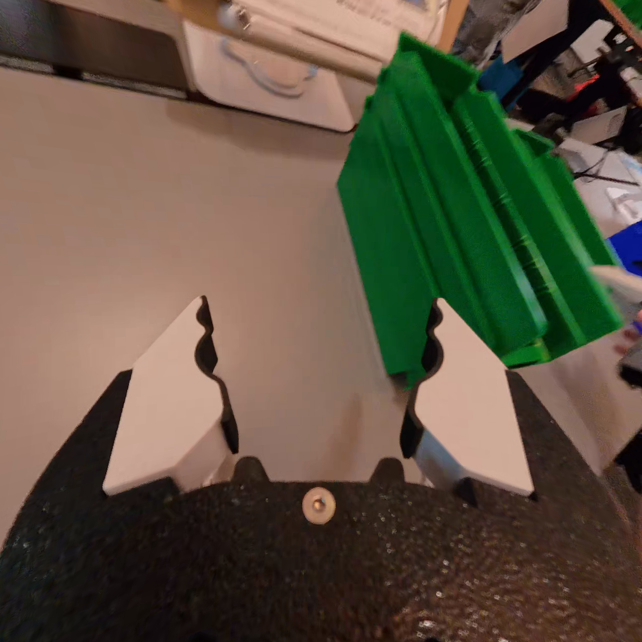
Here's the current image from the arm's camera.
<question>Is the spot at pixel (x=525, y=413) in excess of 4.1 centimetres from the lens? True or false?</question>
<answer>True</answer>
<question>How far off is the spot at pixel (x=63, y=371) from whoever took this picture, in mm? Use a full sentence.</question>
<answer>Relative to the camera, the spot at pixel (x=63, y=371) sits at a depth of 184 millimetres.</answer>
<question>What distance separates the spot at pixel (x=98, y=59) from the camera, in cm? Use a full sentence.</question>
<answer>Looking through the camera, the spot at pixel (x=98, y=59) is about 28.5 centimetres away.</answer>
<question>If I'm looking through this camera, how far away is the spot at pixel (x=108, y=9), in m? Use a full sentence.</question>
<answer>From where the picture was taken, the spot at pixel (x=108, y=9) is about 0.314 metres away.</answer>
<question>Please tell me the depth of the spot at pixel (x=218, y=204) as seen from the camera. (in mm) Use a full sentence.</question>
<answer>The camera sees the spot at pixel (x=218, y=204) at a depth of 280 millimetres.</answer>
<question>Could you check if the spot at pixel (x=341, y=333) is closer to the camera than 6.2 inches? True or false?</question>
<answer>False</answer>
